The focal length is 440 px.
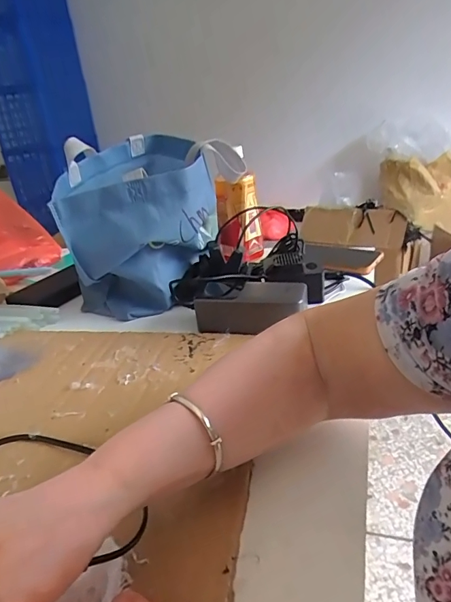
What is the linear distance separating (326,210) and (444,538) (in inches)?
83.97

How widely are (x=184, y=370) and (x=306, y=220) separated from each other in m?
1.875

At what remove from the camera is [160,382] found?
0.453 meters

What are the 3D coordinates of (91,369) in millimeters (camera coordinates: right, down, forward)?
(-150, 77, 488)

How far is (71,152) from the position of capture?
57.6 centimetres

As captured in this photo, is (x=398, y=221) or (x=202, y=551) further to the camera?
(x=398, y=221)

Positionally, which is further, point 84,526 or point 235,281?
point 235,281

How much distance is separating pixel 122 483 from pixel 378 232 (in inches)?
80.97

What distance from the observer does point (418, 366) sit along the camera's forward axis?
0.897 ft

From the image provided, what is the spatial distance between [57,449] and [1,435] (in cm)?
6.7

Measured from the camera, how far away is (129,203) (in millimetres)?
521

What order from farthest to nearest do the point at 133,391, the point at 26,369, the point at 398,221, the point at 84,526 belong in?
the point at 398,221, the point at 26,369, the point at 133,391, the point at 84,526

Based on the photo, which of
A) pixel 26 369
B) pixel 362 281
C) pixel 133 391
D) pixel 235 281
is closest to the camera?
pixel 133 391

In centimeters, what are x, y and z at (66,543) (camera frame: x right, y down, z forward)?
(-7.5, 11.5, 20.5)

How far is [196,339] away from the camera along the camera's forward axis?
20.50 inches

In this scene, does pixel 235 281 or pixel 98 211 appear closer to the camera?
pixel 98 211

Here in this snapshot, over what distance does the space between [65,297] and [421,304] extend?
553 mm

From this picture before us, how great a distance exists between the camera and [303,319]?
1.104ft

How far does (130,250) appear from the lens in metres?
0.541

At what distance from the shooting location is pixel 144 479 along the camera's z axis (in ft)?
0.809

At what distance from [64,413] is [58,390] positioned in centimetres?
4.8

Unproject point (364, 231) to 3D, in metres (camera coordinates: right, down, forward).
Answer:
(0.677, -0.335, 2.151)

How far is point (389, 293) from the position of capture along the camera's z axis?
0.296 m
